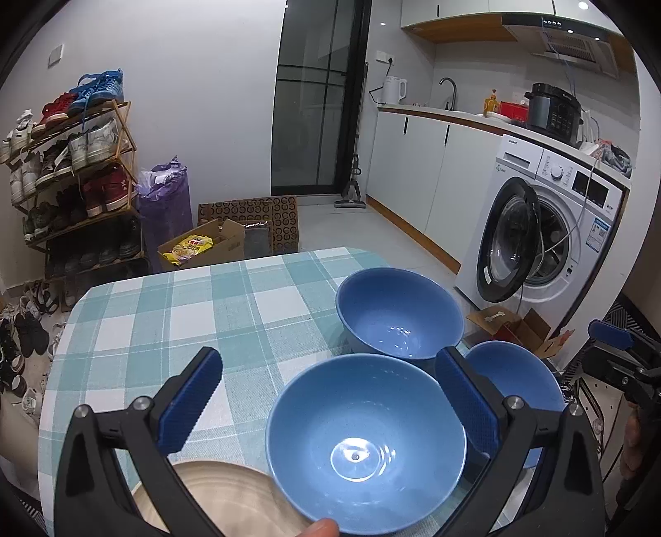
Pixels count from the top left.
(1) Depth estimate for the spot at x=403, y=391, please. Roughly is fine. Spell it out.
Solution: two hundred twenty-nine millimetres
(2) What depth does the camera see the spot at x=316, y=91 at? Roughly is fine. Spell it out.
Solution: one thousand five hundred six millimetres
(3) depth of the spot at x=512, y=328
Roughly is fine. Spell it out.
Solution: eight hundred fifty-one millimetres
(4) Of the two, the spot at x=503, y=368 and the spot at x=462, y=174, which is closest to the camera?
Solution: the spot at x=503, y=368
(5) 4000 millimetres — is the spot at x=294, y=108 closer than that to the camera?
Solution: yes
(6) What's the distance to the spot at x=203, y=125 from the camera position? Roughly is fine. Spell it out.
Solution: eight hundred seventy-one millimetres
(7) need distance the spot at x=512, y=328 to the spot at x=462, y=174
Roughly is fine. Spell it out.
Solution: eight hundred twenty-nine millimetres
